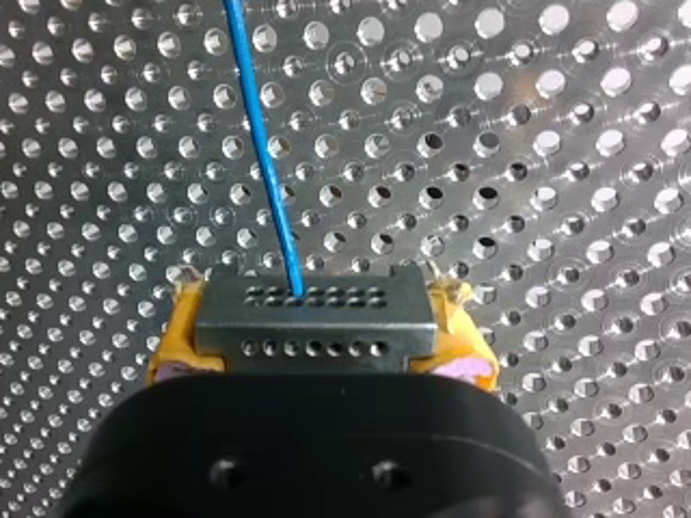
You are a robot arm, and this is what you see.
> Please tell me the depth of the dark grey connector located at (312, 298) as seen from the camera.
The dark grey connector located at (312, 298) has a depth from the camera of 0.122 meters.
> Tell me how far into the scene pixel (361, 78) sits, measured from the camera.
From the lens, pixel (361, 78) is about 0.237 meters away.
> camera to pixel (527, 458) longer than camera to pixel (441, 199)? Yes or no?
No.
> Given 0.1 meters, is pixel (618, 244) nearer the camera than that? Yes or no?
No.
